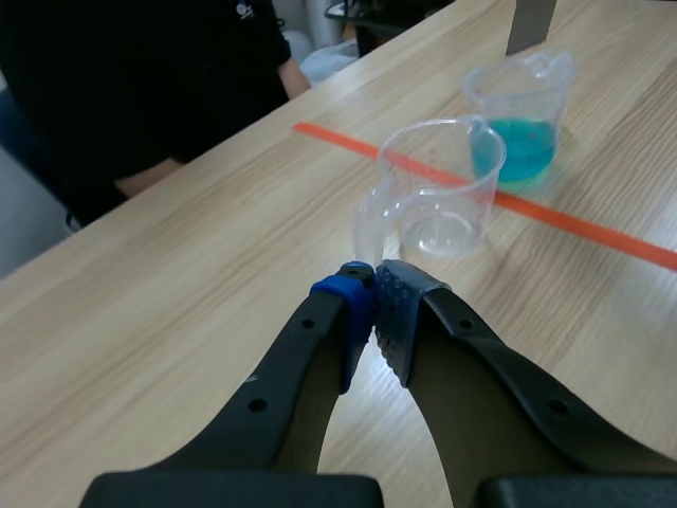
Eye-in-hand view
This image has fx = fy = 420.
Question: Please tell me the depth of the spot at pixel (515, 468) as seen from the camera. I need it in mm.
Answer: That's 69 millimetres.

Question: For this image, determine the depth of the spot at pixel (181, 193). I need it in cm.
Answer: Roughly 49.9 centimetres from the viewpoint.

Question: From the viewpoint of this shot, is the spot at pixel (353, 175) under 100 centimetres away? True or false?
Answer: true

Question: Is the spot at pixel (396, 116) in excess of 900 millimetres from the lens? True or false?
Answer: false

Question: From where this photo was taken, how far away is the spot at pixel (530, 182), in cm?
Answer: Around 40.0 centimetres.

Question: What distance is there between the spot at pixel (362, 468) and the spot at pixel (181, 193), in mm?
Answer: 382 millimetres

